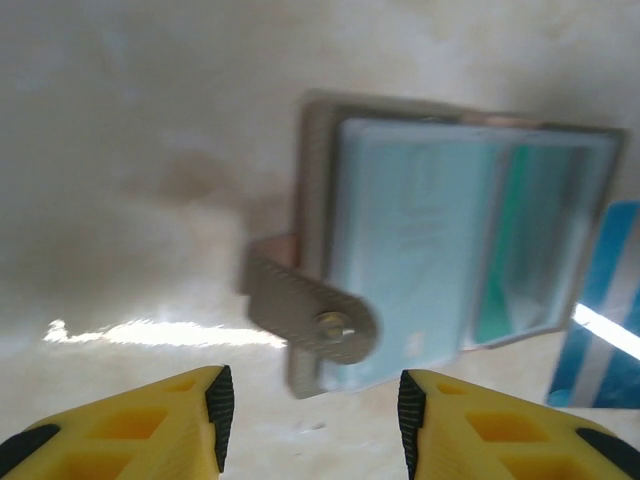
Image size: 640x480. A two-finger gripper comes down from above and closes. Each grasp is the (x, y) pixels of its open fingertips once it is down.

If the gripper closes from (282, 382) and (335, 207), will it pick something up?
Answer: Yes

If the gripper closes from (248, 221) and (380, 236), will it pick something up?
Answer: No

